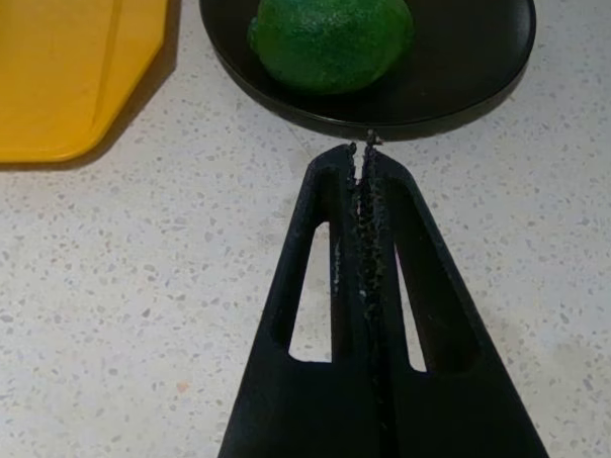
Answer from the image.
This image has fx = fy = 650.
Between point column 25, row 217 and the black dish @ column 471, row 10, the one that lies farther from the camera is the black dish @ column 471, row 10.
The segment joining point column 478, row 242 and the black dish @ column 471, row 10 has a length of 6.2 inches.
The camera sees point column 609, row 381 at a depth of 11.7 inches.
